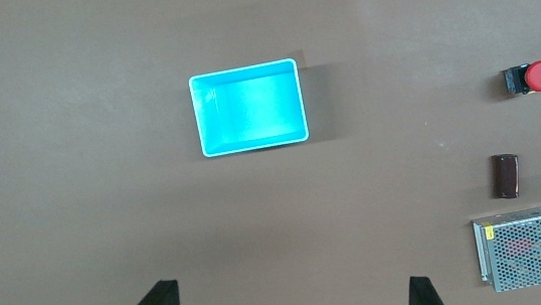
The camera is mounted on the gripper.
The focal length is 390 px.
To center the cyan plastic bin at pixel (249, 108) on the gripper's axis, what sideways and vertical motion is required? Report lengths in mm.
left by 96; up by 73
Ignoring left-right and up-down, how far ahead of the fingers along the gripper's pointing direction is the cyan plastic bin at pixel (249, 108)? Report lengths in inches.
16.6
